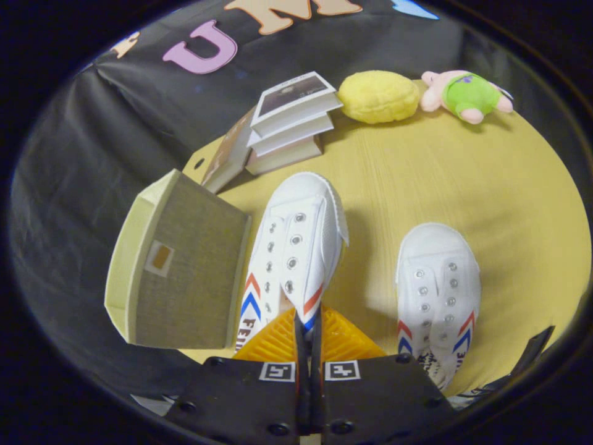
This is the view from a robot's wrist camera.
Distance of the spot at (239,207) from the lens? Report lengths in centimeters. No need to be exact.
41 centimeters
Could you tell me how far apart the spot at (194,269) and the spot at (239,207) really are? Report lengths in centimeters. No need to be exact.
19 centimeters
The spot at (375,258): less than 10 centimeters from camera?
nope
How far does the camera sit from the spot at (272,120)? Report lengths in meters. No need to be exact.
0.32 meters
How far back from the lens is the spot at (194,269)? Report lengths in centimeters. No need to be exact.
25 centimeters
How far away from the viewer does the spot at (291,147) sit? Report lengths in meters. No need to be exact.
0.35 meters
